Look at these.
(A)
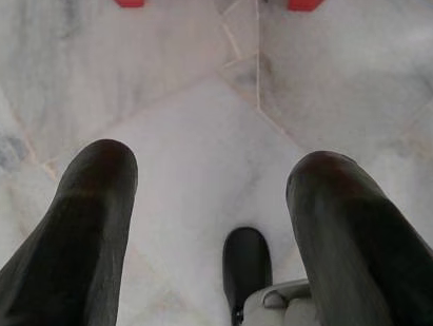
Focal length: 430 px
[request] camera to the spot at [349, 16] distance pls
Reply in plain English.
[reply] Close to 666 mm.
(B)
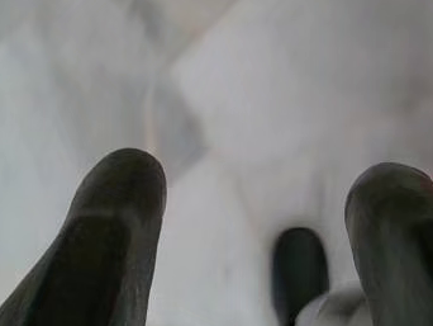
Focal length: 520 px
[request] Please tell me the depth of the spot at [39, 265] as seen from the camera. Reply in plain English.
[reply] Roughly 68 mm.
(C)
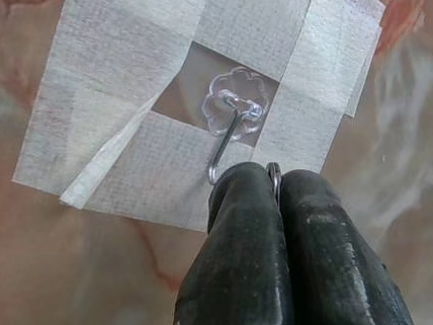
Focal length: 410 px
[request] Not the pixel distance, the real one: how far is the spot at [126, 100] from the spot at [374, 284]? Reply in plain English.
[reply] Just about 82 mm.
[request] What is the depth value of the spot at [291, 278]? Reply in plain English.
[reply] It's 63 mm away.
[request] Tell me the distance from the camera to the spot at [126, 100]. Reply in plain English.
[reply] 115 mm, roughly.
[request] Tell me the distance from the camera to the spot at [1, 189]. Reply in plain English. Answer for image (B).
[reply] Close to 681 mm.
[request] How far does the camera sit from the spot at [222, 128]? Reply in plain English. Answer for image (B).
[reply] I'd estimate 662 mm.
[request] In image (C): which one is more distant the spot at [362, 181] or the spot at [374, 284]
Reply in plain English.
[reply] I think the spot at [362, 181].
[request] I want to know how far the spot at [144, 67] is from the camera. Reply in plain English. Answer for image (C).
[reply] It's roughly 114 mm from the lens.
